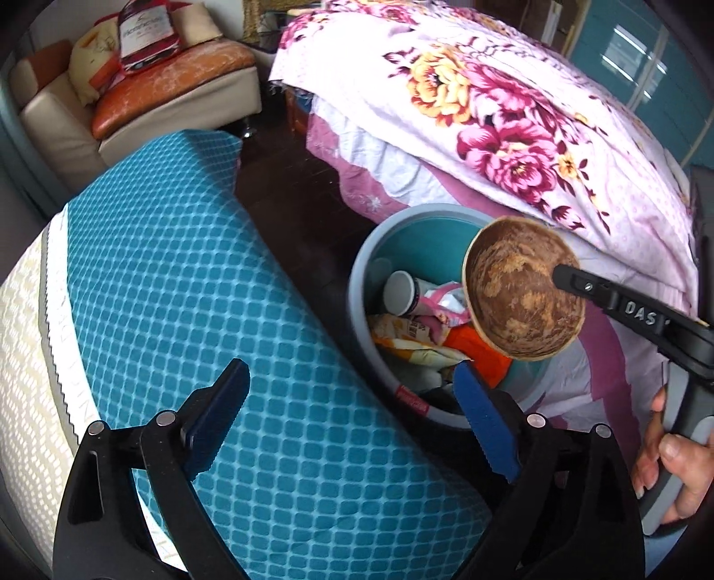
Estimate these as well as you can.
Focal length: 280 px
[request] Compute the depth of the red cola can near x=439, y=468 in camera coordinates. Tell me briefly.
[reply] The camera can't see the red cola can from here.
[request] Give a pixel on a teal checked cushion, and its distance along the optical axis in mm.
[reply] x=179, y=268, 176 millimeters
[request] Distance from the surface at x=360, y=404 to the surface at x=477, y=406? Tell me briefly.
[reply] It comes to 76 millimeters.
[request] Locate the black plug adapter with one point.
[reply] I can't answer that: there isn't a black plug adapter in the photo.
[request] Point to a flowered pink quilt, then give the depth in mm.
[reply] x=513, y=112, 220 millimeters
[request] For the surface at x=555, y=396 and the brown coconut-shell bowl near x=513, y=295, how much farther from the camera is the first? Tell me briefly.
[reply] 131 millimeters behind.
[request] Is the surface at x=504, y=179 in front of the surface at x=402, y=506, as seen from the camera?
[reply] No.
